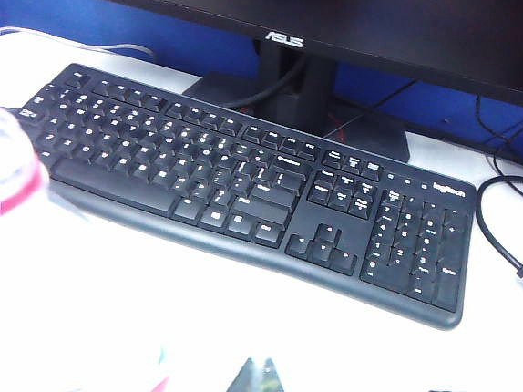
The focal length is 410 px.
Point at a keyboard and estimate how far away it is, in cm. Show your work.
Position in the image: (213, 179)
Edges: (17, 112), (467, 260)
Size in the image = sqrt((467 - 17)**2 + (260 - 112)**2) = 474 px
Physical size ~ 43.3 cm
Distance = focal length * physical size / size in the image = 410 * 43.3 / 474 = 37.5 cm
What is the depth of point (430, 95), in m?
0.48
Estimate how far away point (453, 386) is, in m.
0.30
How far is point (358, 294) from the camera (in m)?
0.33
